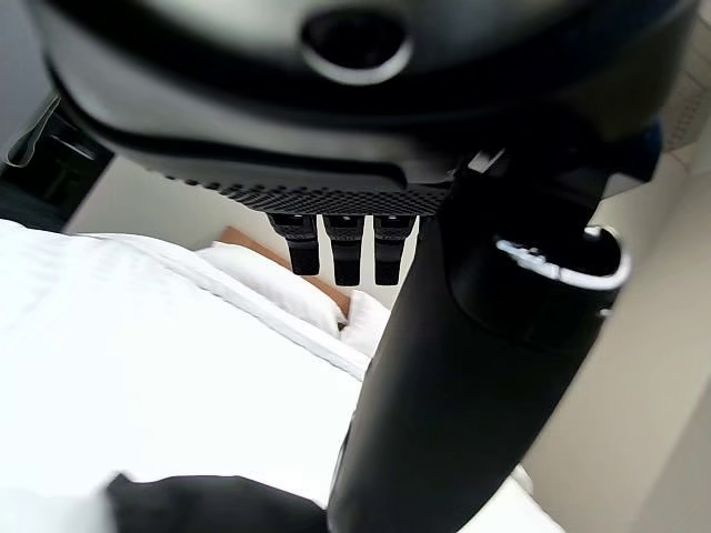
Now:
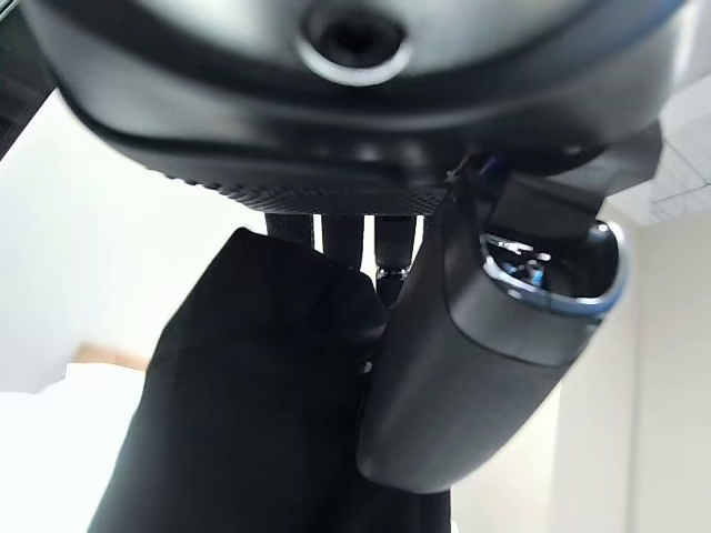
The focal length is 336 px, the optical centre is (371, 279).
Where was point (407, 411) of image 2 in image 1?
moved
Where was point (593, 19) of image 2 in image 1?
on the gripper
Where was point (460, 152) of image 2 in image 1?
on the gripper
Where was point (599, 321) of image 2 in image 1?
on the gripper
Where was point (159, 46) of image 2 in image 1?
on the gripper
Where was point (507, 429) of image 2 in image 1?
on the gripper
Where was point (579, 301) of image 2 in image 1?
on the gripper
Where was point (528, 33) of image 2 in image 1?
on the gripper
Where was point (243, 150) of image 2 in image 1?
on the gripper
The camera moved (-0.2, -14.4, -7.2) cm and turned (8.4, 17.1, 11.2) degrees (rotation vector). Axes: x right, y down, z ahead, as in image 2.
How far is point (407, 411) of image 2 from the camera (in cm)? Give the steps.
In image 1: it moved, so can't triangulate
Depth ≈ 7.4 cm
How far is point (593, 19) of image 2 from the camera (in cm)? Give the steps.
In image 1: it moves with the camera, so can't triangulate
Depth ≈ 4.6 cm
